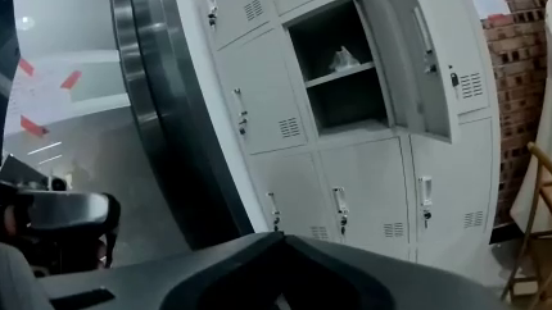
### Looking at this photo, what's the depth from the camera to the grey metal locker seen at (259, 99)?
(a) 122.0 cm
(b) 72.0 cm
(b)

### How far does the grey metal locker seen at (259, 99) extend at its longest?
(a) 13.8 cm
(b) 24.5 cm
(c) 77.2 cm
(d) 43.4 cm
(d)

